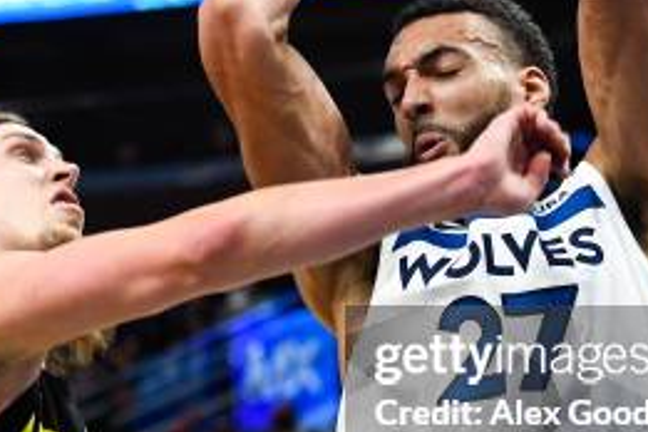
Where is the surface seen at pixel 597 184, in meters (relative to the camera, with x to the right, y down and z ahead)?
(0.50, -0.06, 4.09)

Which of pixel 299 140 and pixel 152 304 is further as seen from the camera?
pixel 299 140

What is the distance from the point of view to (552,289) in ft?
13.0

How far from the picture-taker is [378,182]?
3.24 metres

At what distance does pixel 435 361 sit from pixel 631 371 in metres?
0.35

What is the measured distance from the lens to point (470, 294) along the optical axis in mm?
3987

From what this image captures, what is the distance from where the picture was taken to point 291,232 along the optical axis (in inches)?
128

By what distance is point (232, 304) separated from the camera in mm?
18049

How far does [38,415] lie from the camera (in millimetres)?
3773

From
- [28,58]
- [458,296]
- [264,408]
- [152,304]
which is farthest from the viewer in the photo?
[28,58]

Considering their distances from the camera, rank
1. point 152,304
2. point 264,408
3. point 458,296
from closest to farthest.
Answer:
1. point 152,304
2. point 458,296
3. point 264,408

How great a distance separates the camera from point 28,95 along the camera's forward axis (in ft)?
82.3

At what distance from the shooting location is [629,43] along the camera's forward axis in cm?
405

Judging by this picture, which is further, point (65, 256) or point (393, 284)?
point (393, 284)

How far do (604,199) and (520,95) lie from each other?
251mm

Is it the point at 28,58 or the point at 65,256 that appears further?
the point at 28,58

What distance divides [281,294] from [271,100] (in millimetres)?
13630

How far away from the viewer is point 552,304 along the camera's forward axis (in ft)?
13.0

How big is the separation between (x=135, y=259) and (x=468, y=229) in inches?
36.1

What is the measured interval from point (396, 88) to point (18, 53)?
20983 millimetres

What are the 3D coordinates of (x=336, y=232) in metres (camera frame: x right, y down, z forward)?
(0.02, 0.02, 3.24)

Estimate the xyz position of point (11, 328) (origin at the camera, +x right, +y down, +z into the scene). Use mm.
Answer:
(-490, 177, 3419)

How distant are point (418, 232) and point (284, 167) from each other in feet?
0.92
